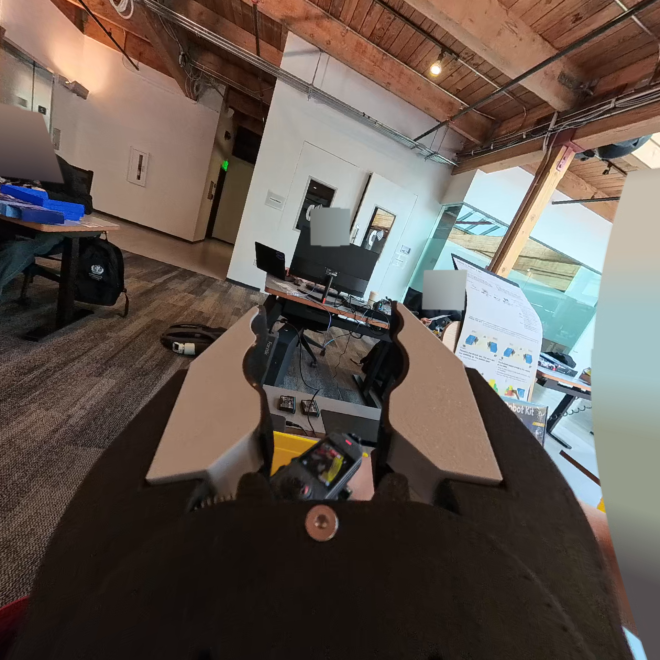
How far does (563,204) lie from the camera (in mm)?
4548

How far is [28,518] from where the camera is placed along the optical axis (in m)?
0.88

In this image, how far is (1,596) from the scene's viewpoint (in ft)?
2.34

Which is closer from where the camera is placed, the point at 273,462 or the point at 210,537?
the point at 210,537

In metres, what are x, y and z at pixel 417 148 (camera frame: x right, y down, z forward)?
(1.317, -2.735, 4.169)

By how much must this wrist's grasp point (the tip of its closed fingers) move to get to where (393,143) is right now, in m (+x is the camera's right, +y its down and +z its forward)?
(0.976, -2.854, 4.107)

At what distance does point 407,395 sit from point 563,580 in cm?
4.4

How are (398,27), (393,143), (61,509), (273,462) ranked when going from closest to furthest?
(273,462), (61,509), (398,27), (393,143)

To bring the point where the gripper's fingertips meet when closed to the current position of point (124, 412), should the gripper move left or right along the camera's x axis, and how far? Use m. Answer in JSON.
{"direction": "left", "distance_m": 1.037}

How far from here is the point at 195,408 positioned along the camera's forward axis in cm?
7.7

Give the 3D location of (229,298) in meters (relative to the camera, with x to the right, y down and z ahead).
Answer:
(-1.348, -0.419, 3.725)

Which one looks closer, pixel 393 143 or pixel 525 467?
pixel 525 467

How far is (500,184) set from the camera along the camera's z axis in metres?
4.22

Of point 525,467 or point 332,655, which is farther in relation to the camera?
point 525,467

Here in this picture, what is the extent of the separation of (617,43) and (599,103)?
15.65 inches

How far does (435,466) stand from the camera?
0.206ft

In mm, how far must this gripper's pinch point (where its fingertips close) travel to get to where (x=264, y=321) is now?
40

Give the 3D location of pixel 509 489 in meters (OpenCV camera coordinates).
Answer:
(0.038, 0.034, 0.059)

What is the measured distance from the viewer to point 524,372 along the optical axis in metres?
0.76

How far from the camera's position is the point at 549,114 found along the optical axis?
10.171 ft

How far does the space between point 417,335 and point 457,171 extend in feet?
17.95

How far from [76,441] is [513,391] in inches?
65.00

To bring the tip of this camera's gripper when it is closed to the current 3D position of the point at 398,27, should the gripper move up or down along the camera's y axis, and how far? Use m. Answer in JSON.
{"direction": "up", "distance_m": 3.213}

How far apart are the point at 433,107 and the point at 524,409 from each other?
174.77 inches

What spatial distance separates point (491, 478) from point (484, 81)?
4645 millimetres

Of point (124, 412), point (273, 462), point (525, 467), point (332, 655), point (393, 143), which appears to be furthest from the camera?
point (393, 143)

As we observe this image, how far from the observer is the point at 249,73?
4.85 metres
